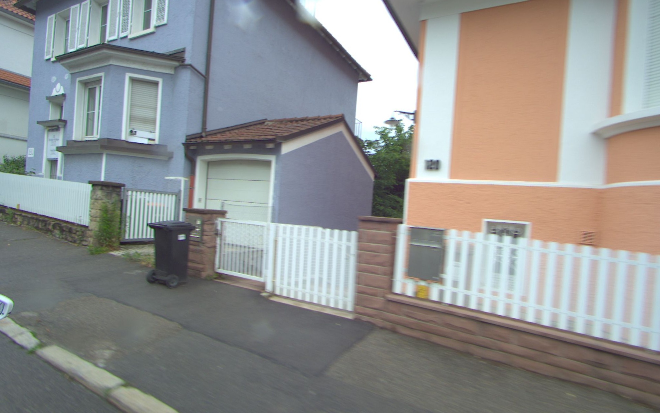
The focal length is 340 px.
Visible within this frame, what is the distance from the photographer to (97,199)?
700 cm

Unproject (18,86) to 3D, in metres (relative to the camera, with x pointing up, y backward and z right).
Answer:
(6.14, -16.74, -15.45)

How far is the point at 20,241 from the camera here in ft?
23.4

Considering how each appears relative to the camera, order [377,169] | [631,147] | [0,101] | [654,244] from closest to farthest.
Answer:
1. [654,244]
2. [631,147]
3. [377,169]
4. [0,101]

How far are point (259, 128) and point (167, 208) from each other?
3.62 meters

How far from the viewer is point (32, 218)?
8.50 metres

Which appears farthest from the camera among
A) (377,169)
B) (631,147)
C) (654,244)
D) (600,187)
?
(377,169)

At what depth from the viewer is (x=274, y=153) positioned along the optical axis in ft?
25.1

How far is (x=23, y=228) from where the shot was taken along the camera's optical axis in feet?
28.2

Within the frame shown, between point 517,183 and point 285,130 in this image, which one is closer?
point 517,183

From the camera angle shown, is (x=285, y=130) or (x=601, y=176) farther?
(x=285, y=130)

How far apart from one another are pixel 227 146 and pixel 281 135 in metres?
1.41

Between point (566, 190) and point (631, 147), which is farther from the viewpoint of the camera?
point (566, 190)

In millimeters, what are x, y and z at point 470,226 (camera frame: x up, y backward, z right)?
(-172, -5419, 2222)

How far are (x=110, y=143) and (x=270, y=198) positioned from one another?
14.7 ft

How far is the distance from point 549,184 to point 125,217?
26.6ft

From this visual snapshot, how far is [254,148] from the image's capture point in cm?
795

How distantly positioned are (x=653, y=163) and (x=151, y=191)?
8.94 meters

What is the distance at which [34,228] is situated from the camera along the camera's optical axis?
8368 mm

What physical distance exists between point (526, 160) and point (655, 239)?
1.80 m

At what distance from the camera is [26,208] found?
890 centimetres

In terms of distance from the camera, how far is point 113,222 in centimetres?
712

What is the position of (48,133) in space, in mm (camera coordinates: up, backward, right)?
(2831, -12199, -10162)
